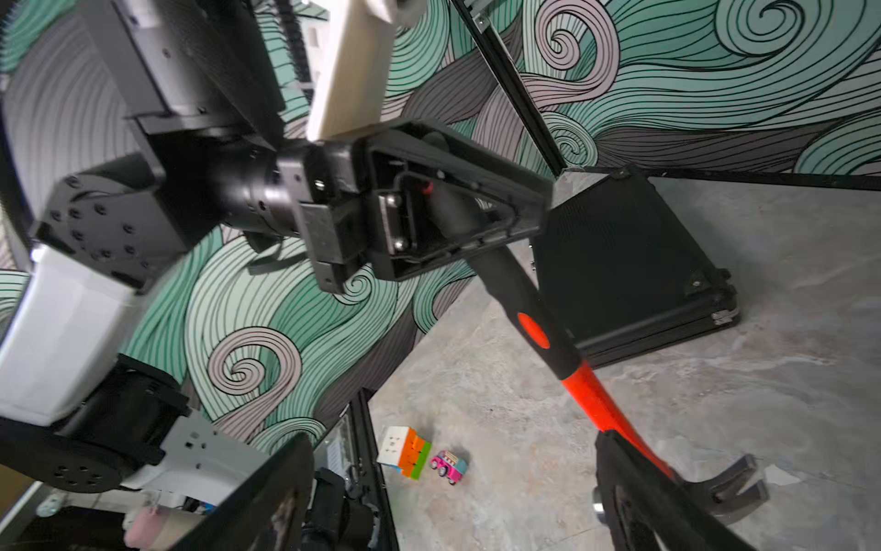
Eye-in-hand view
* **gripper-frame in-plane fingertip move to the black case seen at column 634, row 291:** 0.24 m right and 0.11 m down
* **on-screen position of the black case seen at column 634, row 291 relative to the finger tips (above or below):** above
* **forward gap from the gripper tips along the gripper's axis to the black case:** 0.28 m
